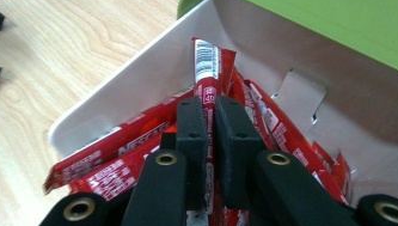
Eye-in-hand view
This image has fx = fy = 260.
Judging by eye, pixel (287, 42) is 15.5 centimeters from the camera.
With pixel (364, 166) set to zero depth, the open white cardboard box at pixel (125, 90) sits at -4.9 centimeters.
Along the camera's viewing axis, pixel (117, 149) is 13.2 centimeters out.
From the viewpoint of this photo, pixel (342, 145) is 18.6 centimeters away.
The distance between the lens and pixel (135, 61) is 12.6 centimeters.
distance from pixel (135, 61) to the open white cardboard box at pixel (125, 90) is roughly 1.6 centimeters
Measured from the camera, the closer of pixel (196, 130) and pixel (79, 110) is pixel (196, 130).
